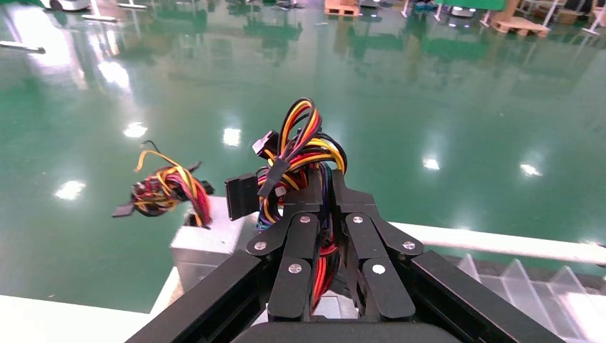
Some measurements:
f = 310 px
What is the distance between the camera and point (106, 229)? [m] 1.591 m
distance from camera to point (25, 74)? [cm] 288.4 cm
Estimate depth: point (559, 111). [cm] 296.4 cm
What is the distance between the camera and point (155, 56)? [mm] 3411 mm
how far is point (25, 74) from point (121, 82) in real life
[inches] 36.0 in
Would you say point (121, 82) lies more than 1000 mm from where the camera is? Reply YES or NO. YES
